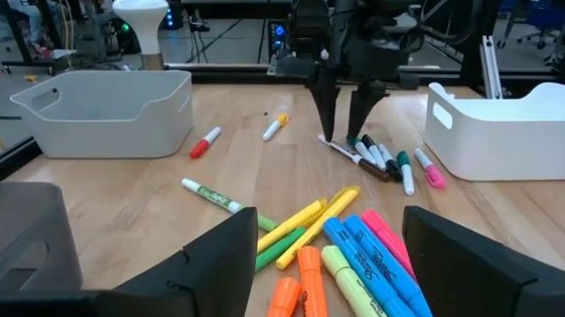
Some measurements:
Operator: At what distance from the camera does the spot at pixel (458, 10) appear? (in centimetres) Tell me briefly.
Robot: Along the camera's viewing axis, the spot at pixel (458, 10) is 66.0 cm out.
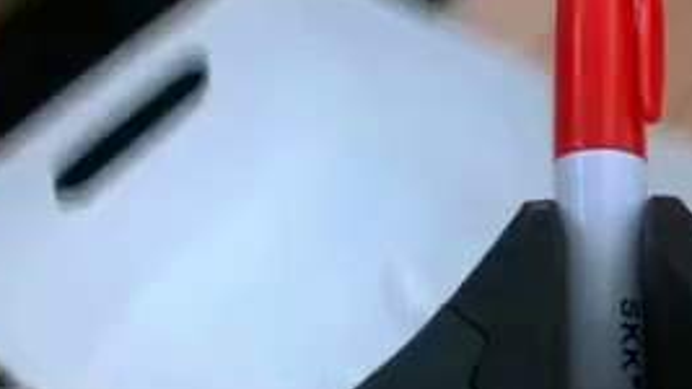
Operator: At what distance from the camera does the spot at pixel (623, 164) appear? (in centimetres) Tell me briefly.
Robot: Along the camera's viewing axis, the spot at pixel (623, 164) is 9.5 cm out.
